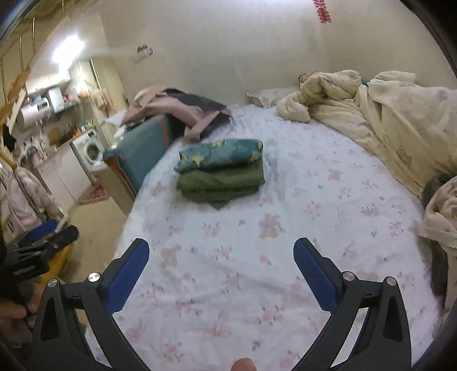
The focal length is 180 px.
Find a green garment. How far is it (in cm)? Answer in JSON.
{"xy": [226, 152], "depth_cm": 52.4}
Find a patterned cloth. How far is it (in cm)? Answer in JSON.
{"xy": [221, 291], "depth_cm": 29.8}
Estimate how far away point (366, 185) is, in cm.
39.4
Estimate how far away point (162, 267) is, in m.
0.369
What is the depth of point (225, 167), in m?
0.542
